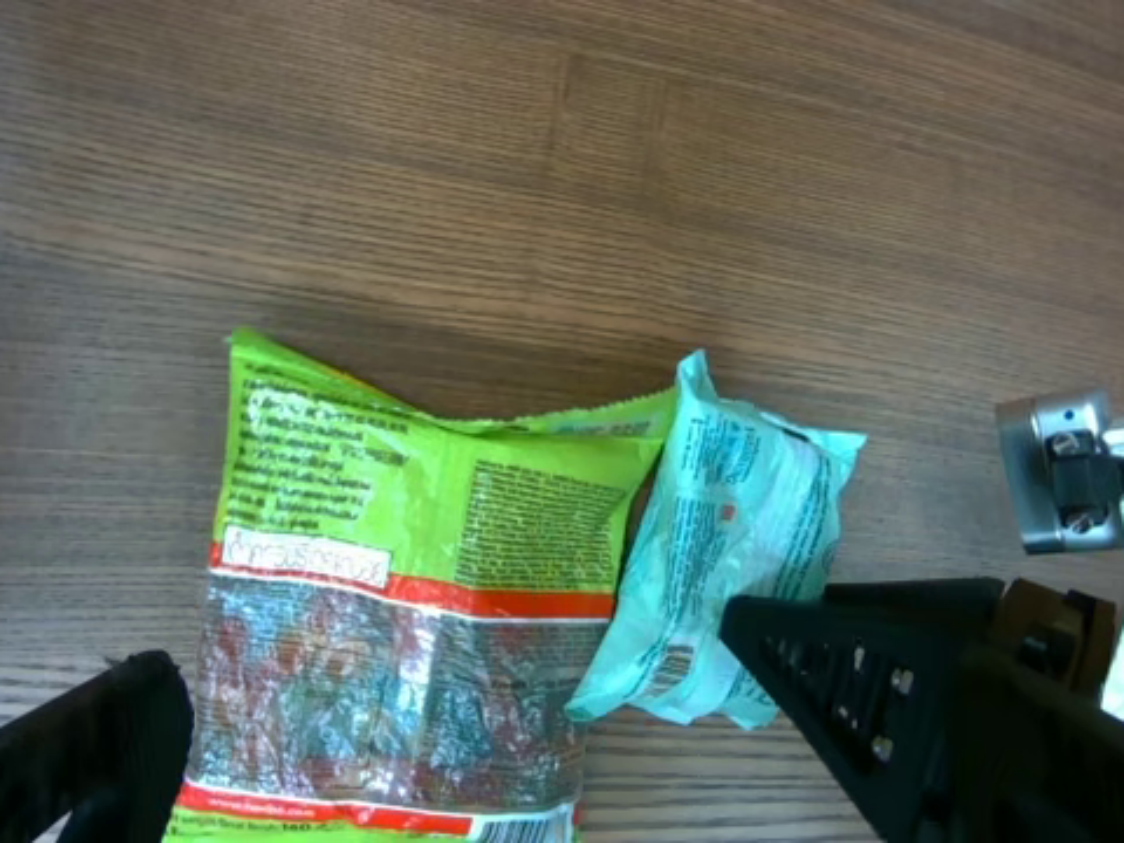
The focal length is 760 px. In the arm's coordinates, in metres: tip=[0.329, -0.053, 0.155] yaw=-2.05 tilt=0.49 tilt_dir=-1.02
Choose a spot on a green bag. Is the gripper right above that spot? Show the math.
Green bag: at (406, 584)
Spot straight below the gripper: (445, 518)
Error right in the picture ~ -0.011 m
Error up in the picture ~ -0.020 m
Picture right, in the arm's axes = (cos(yaw), sin(yaw)) = (cos(-2.05), sin(-2.05)) = (-0.461, -0.887)
Picture up, in the arm's axes = (-sin(yaw), cos(yaw)) = (0.887, -0.461)
Move = error right * picture right + error up * picture up = -0.011 * (-0.461, -0.887) + (-0.020) * (0.887, -0.461) = (-0.013, 0.019) m
Target = tip + move = (0.329, -0.053) + (-0.013, 0.019) = (0.316, -0.034) m
Distance to move = sqrt((-0.013)**2 + 0.019**2) = 0.023 m
Lined up (within 0.02 m)? 0.023 >= 0.02, so no
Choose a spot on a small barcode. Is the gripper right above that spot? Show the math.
Small barcode: at (675, 675)
Spot straight below the gripper: (445, 518)
Error right in the picture ~ 0.074 m
Error up in the picture ~ -0.053 m
Picture right, in the arm's axes = (cos(yaw), sin(yaw)) = (cos(-2.05), sin(-2.05)) = (-0.461, -0.887)
Picture up, in the arm's axes = (-sin(yaw), cos(yaw)) = (0.887, -0.461)
Move = error right * picture right + error up * picture up = 0.074 * (-0.461, -0.887) + (-0.053) * (0.887, -0.461) = (-0.081, -0.041) m
Target = tip + move = (0.329, -0.053) + (-0.081, -0.041) = (0.248, -0.094) m
Distance to move = sqrt((-0.081)**2 + (-0.041)**2) = 0.091 m
Lined up (within 0.02 m)? 0.091 >= 0.02, so no
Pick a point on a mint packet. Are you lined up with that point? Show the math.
Mint packet: at (741, 537)
Spot straight below the gripper: (445, 518)
Error right in the picture ~ 0.096 m
Error up in the picture ~ -0.010 m
Picture right, in the arm's axes = (cos(yaw), sin(yaw)) = (cos(-2.05), sin(-2.05)) = (-0.461, -0.887)
Picture up, in the arm's axes = (-sin(yaw), cos(yaw)) = (0.887, -0.461)
Move = error right * picture right + error up * picture up = 0.096 * (-0.461, -0.887) + (-0.010) * (0.887, -0.461) = (-0.053, -0.081) m
Target = tip + move = (0.329, -0.053) + (-0.053, -0.081) = (0.276, -0.134) m
Distance to move = sqrt((-0.053)**2 + (-0.081)**2) = 0.097 m
Lined up (within 0.02 m)? 0.097 >= 0.02, so no
